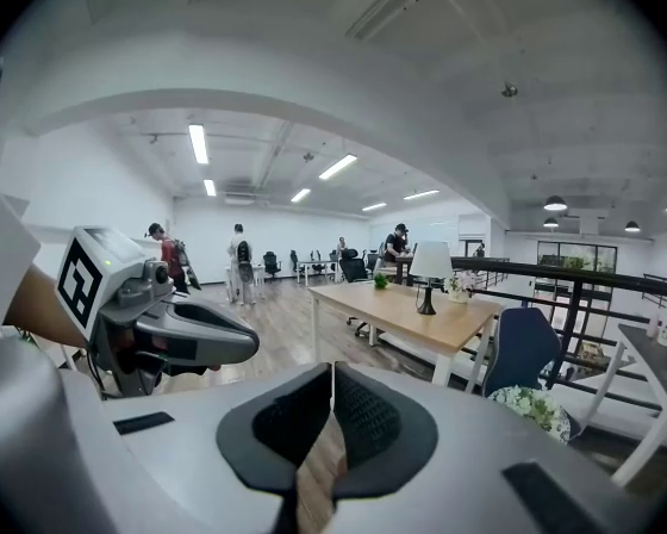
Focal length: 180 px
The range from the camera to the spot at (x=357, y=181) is 596.3 cm.
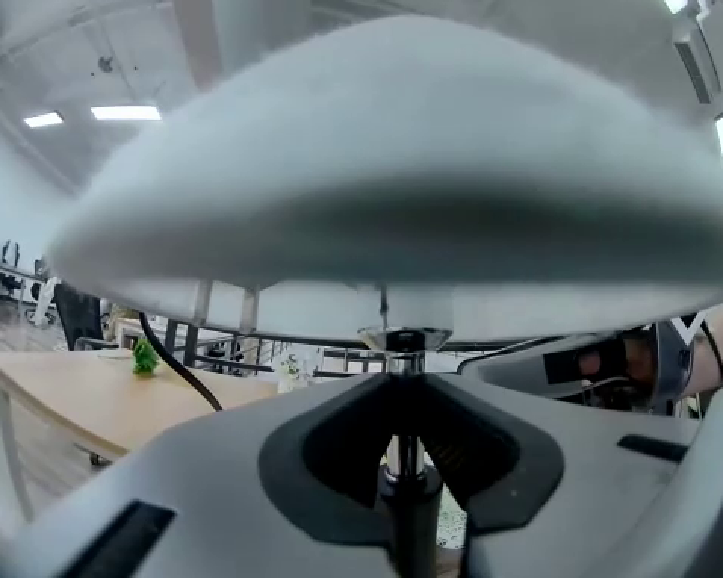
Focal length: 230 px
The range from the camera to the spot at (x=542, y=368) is 10.1 cm.
